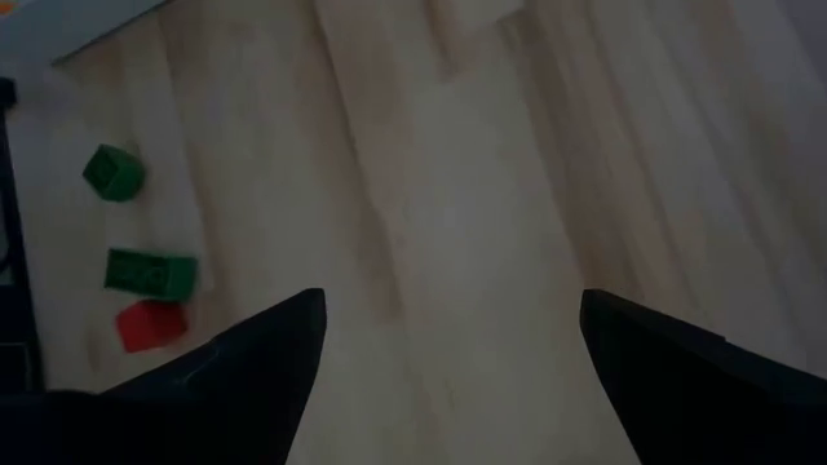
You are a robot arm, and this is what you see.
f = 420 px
Along its longest axis, the long green studded brick at <150, 275> measures 67 millimeters.
For the long green studded brick at <150, 275>, the width is 30 millimeters.
The segment joining the red block at <150, 322> and the long green studded brick at <150, 275> has a length of 34 millimeters.
Looking through the camera, the long green studded brick at <150, 275> is about 305 millimeters away.
